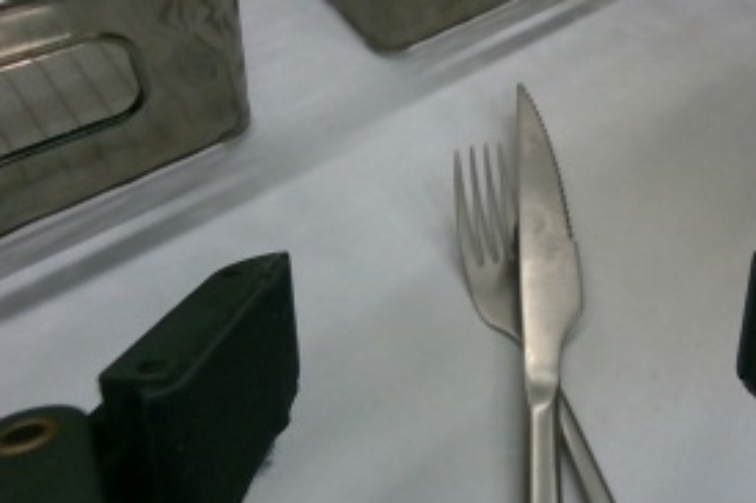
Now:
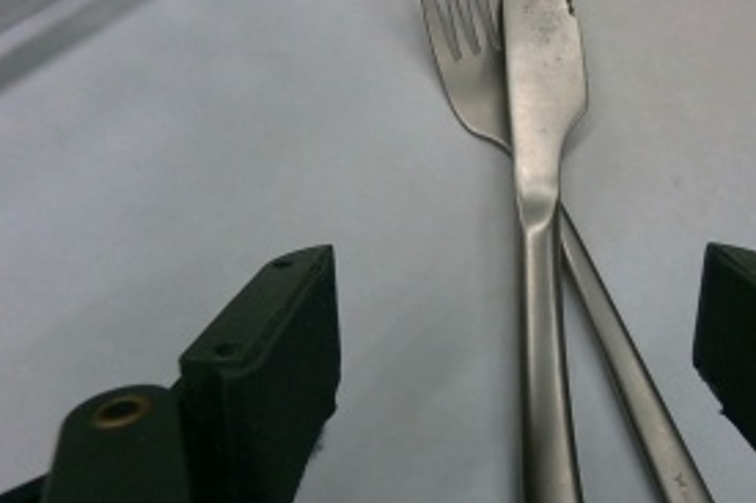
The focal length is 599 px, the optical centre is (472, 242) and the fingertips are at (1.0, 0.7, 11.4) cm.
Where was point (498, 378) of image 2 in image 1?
out of view
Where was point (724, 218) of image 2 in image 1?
[693, 407]
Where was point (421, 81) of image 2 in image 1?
[452, 280]
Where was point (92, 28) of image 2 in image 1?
[197, 221]
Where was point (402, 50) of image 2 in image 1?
[438, 256]
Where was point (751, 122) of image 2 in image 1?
[713, 329]
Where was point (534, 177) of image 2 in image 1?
[539, 365]
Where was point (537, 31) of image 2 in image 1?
[544, 249]
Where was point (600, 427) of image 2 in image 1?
out of view
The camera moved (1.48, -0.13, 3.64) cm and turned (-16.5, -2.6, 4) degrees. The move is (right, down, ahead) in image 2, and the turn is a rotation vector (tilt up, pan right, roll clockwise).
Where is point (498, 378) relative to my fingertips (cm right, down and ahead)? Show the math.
In image 1: out of view, so can't triangulate
Estimated depth ≈ 14.7 cm
Right of the camera = (x − centre x) × depth ÷ focal length = (498 − 472) × 14.7 ÷ 599 = 0.6 cm
Down from the camera = (y − centre y) × depth ÷ focal length = (378 − 242) × 14.7 ÷ 599 = 3.3 cm
From the fingertips = (right, down, depth) − fingertips = (0.6, 3.3, 14.7) − (1.0, 0.7, 11.4) = (-0.4, 2.6, 3.3) cm
If I closed now, would that point be between the fingertips? no
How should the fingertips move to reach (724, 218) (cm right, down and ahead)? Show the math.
In image 1: (693, 407)
Lens distortion: small
With the camera's turn undone = (693, 407) rotated by (16.5, 2.6, -4) degrees = (722, 216)
Shift in x = 722 − 724 = -2 px, too small to triangulate
Estimated depth ≈ 16.7 cm
Right of the camera = (x − centre x) × depth ÷ focal length = (724 − 472) × 16.7 ÷ 599 = 7.0 cm
Down from the camera = (y − centre y) × depth ÷ focal length = (218 − 242) × 16.7 ÷ 599 = -0.7 cm
From the fingertips = (right, down, depth) − fingertips = (7.0, -0.7, 16.7) − (1.0, 0.7, 11.4) = (6.0, -1.4, 5.3) cm
If I closed now, would that point be between the fingertips? no
